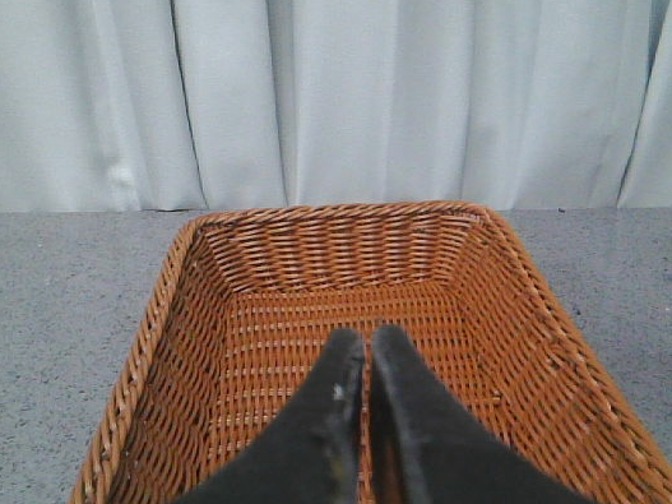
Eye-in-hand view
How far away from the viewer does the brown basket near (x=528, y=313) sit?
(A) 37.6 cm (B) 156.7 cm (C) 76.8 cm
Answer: (A) 37.6 cm
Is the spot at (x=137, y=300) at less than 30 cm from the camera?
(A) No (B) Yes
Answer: (A) No
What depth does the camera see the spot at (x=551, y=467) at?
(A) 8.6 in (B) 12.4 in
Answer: (B) 12.4 in
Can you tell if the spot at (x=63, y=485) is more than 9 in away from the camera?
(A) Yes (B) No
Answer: (A) Yes
